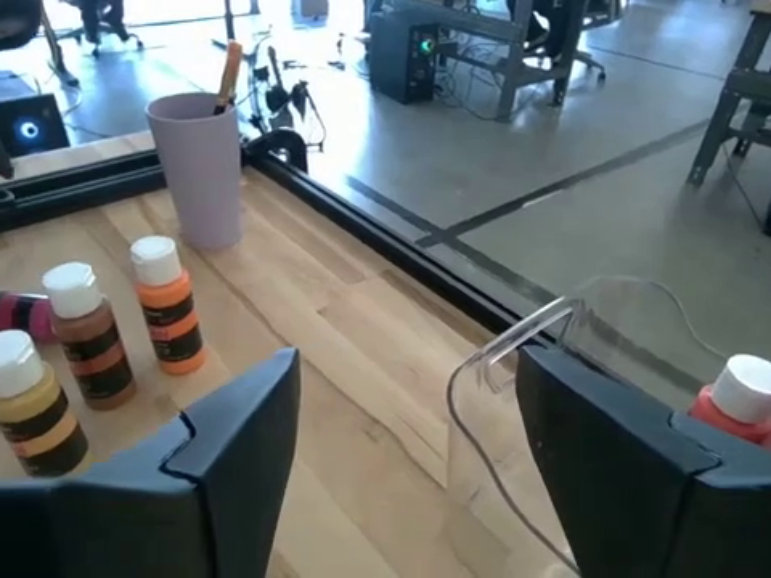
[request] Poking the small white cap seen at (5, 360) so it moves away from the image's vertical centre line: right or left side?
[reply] right
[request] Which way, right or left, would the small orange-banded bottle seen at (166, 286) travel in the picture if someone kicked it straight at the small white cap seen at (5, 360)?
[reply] left
